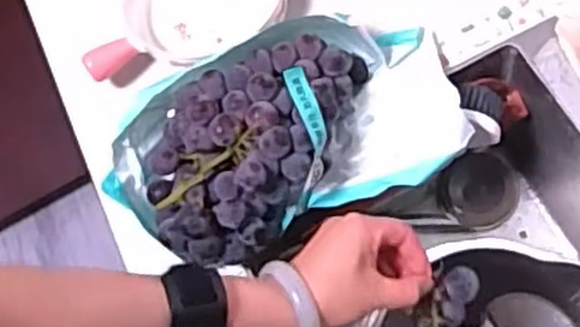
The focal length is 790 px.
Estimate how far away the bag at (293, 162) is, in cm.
67.0
